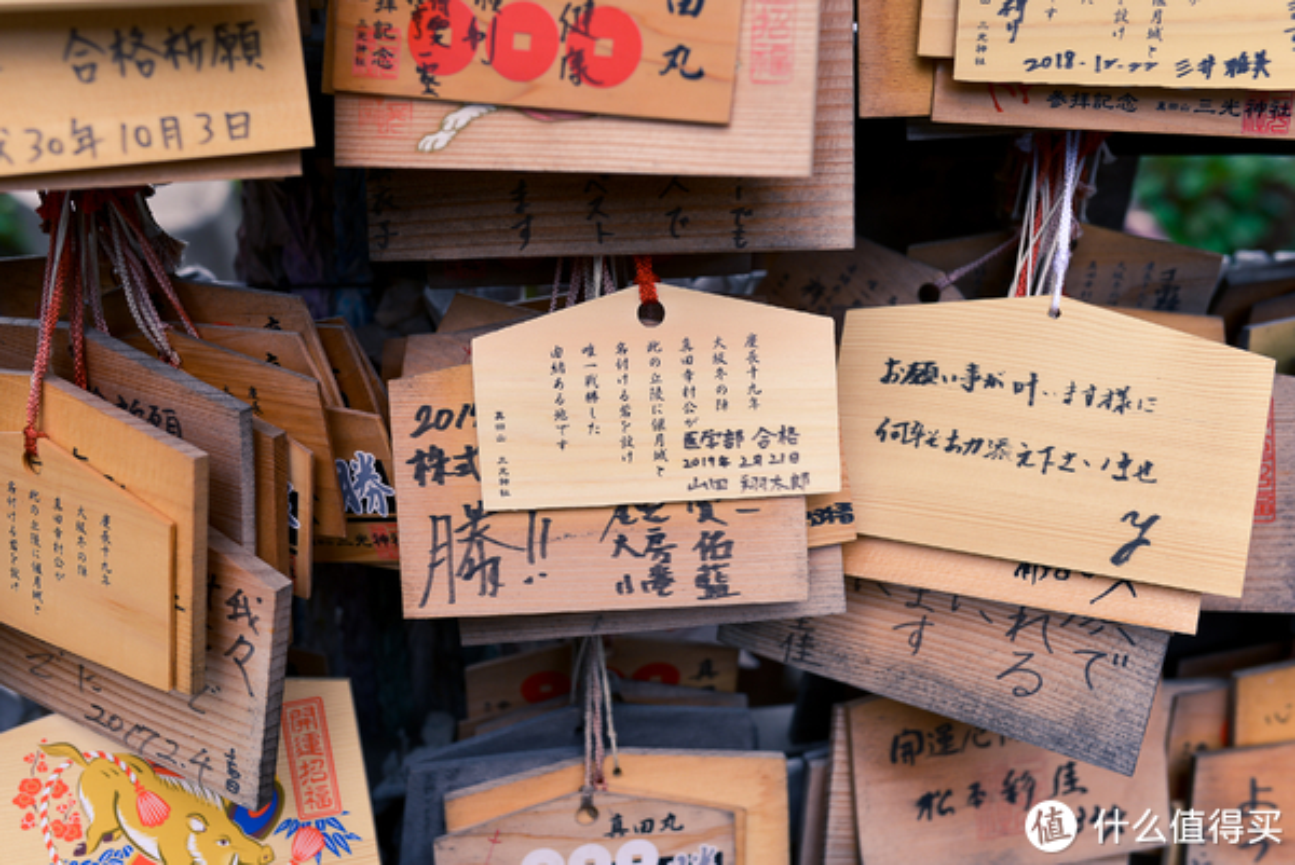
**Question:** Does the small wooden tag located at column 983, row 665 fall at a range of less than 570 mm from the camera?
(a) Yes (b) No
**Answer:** a

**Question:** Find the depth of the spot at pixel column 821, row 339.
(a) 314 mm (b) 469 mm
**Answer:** a

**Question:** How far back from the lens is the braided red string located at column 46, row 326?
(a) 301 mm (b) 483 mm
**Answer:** a

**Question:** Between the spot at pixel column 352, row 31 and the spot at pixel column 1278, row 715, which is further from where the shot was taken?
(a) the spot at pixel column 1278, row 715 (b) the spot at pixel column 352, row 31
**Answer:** a

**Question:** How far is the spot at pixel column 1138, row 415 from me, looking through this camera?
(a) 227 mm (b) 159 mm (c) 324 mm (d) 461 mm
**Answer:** c

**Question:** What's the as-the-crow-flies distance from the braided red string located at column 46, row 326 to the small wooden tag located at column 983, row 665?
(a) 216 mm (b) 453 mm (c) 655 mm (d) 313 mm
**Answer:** d

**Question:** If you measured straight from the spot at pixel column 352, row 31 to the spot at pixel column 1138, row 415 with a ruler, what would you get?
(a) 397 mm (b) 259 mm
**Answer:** b

